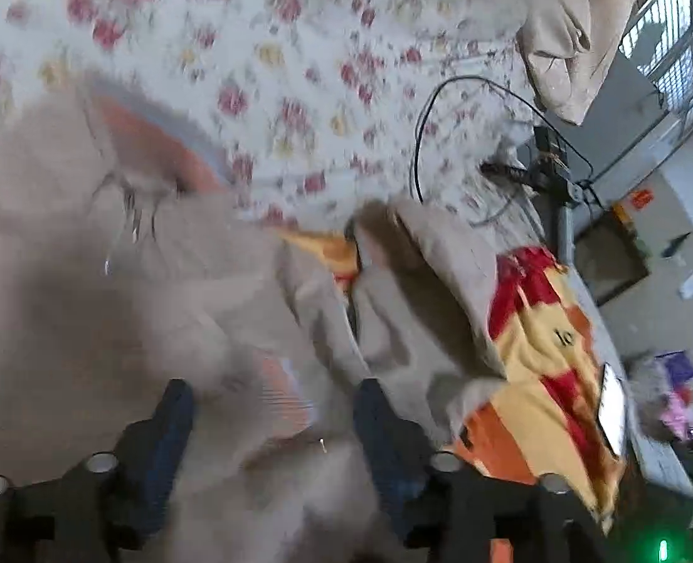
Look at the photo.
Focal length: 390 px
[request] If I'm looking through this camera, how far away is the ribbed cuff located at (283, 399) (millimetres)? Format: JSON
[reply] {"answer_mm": 260}
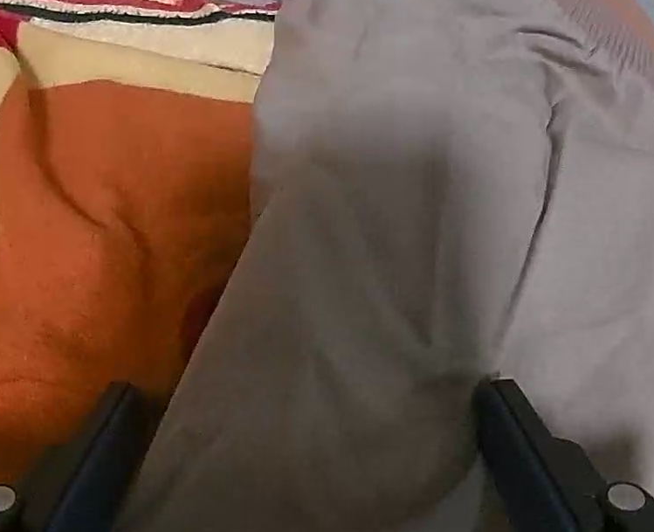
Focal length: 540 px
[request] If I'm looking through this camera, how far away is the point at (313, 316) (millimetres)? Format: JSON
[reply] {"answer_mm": 106}
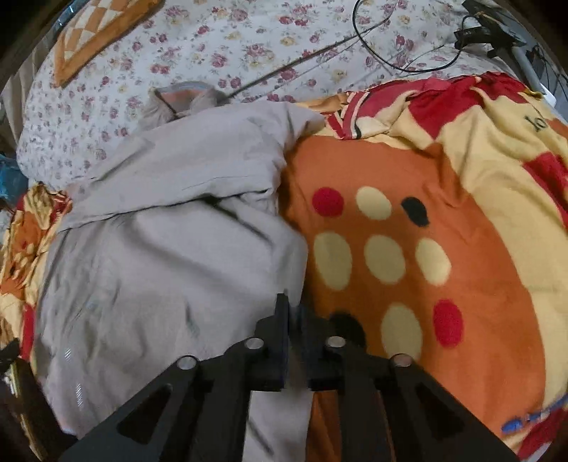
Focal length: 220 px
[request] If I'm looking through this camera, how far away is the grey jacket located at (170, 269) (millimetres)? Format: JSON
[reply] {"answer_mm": 149}
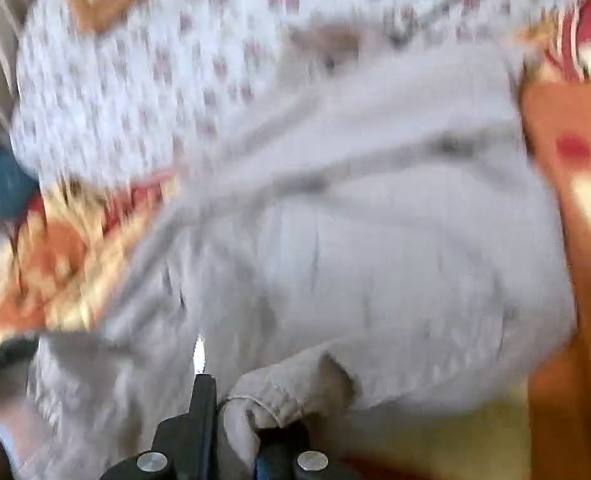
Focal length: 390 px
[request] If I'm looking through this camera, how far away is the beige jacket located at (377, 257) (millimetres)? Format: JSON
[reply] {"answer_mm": 242}
